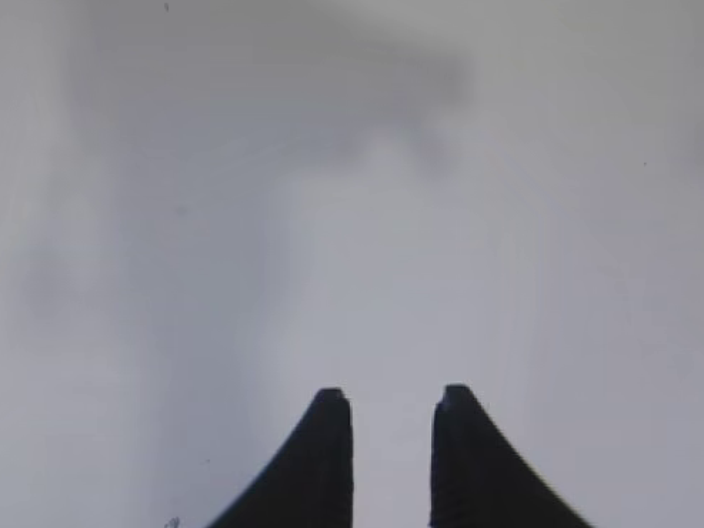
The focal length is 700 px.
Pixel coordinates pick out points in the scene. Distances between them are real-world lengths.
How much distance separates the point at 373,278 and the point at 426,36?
0.108 m

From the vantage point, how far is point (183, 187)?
30.7 centimetres

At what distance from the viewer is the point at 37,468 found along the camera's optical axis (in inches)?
12.33

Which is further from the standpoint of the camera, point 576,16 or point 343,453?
point 576,16

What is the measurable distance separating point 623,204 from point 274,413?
0.592ft

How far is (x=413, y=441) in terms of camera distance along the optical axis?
31.2 centimetres

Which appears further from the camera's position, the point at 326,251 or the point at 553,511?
the point at 326,251

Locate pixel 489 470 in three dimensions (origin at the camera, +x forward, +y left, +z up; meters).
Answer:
(0.088, -0.017, -0.026)

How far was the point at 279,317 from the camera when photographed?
0.309 meters

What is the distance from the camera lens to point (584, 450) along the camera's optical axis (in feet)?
1.026

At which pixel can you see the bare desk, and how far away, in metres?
(393, 160), 0.306 metres

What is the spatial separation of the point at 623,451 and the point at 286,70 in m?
0.227

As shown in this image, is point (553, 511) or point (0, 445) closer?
point (553, 511)

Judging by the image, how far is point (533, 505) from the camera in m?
0.080

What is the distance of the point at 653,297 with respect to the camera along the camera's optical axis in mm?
309

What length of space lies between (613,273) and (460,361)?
7.9 centimetres

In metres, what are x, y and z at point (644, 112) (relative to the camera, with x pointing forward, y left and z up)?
(0.305, -0.130, 0.068)

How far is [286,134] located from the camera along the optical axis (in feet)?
1.002
